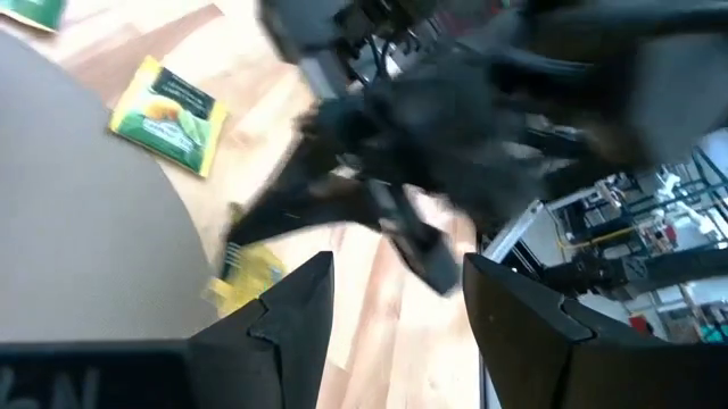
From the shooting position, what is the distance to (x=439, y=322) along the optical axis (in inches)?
16.40

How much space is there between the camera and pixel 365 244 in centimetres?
37.3

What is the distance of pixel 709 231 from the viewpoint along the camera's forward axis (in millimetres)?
3664

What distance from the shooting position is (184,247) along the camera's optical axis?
9.19 inches

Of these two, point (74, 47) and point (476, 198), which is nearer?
point (476, 198)

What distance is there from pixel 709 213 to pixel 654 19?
16.493 feet

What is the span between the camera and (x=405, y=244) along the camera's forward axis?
0.204 meters

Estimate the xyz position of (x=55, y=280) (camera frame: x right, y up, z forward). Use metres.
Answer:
(-0.152, -0.035, 0.178)

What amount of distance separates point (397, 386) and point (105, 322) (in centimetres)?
23.5

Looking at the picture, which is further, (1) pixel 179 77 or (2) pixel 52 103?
(1) pixel 179 77

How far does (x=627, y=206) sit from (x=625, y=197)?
0.556 feet

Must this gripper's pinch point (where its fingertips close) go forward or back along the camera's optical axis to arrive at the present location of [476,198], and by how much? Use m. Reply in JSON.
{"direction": "forward", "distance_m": 0.037}

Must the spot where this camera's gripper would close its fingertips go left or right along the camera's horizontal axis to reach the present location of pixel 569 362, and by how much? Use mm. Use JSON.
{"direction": "right", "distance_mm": 22}

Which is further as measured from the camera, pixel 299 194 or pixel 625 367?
pixel 299 194

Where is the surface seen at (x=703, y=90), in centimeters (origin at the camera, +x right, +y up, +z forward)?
(10.6, 3.7, 11.5)

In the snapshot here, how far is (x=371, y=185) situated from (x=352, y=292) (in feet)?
0.567

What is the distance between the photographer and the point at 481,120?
0.459 feet

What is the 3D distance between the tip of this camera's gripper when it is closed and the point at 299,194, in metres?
0.093

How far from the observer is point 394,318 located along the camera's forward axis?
360 millimetres

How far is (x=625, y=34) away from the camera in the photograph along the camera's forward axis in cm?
12.8

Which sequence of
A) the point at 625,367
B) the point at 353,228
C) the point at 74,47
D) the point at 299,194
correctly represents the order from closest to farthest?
the point at 625,367 → the point at 299,194 → the point at 74,47 → the point at 353,228

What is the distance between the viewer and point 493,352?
0.282ft

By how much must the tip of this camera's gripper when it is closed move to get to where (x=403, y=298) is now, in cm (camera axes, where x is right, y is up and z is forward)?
(2.8, -7.5, 27.5)

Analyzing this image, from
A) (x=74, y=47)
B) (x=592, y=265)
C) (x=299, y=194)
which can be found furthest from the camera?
(x=592, y=265)

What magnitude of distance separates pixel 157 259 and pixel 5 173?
8.1 centimetres

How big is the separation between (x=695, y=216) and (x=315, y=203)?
505.0 centimetres

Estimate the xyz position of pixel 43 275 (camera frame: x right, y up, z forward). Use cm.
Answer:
(-15.5, -3.3, 17.5)
